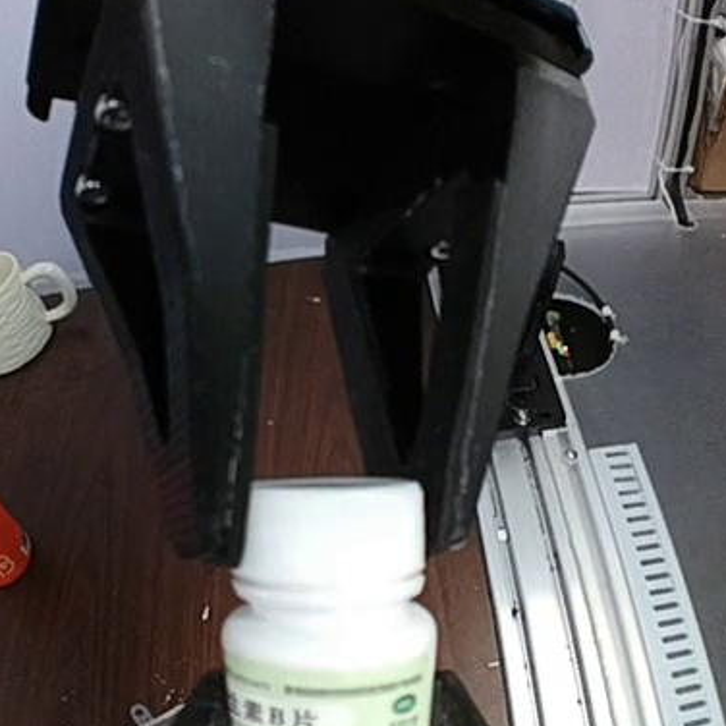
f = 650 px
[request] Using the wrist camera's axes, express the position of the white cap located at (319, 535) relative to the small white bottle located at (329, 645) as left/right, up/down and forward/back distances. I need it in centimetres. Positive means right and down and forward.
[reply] [-0.1, -1.3, 0.3]
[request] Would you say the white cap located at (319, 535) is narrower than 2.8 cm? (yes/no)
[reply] Yes
